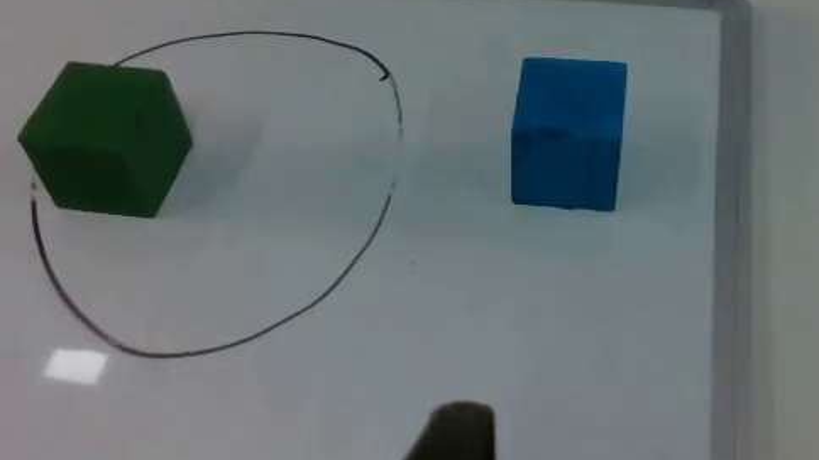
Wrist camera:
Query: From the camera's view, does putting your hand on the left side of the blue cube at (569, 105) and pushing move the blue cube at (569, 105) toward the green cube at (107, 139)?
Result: No
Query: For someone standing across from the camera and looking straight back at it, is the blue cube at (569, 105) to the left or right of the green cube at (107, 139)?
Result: Left
